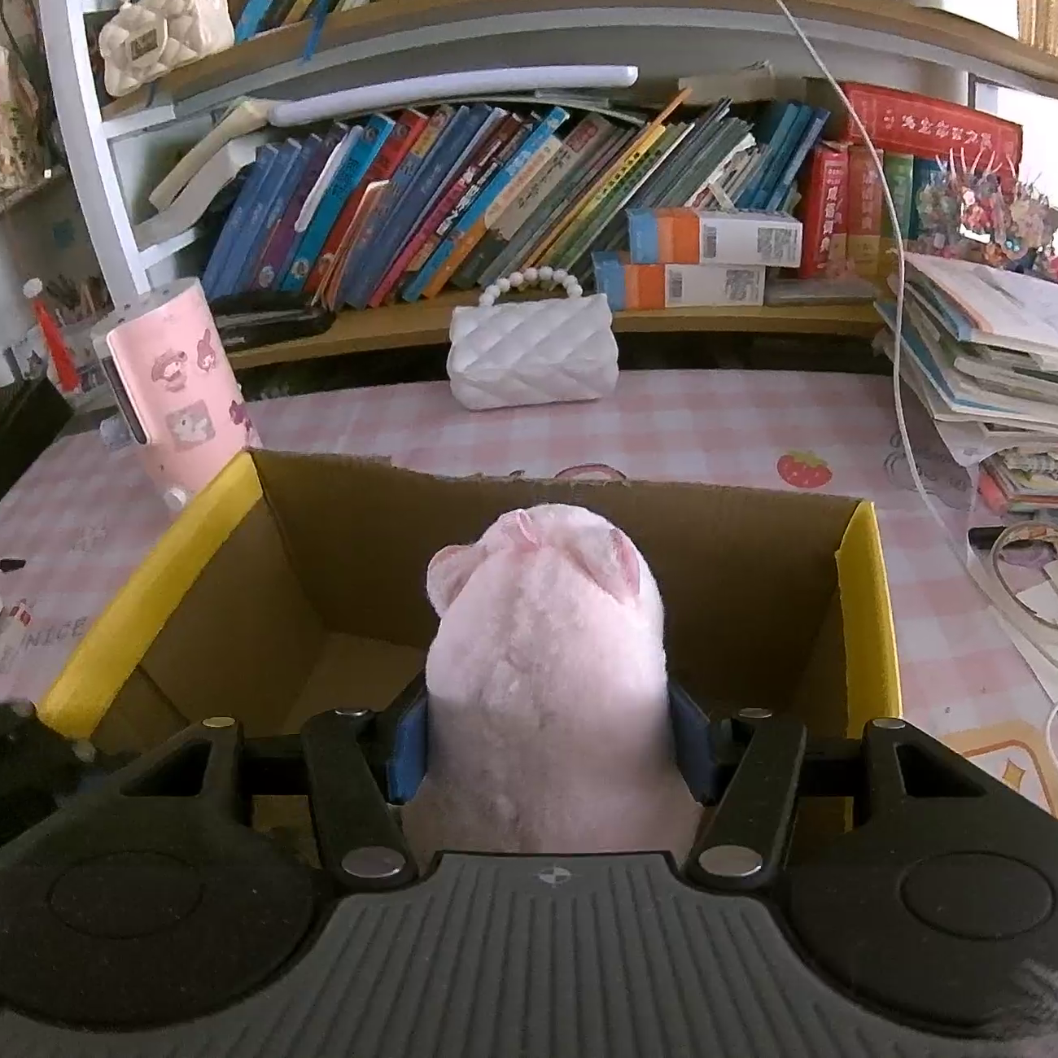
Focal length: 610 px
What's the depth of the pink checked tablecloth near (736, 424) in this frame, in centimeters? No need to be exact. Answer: Approximately 42 cm.
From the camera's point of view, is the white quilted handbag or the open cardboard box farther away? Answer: Looks like the white quilted handbag.
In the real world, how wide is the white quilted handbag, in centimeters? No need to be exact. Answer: Somewhere near 12 cm.
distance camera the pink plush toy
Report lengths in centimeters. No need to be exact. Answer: About 11 cm from the camera.
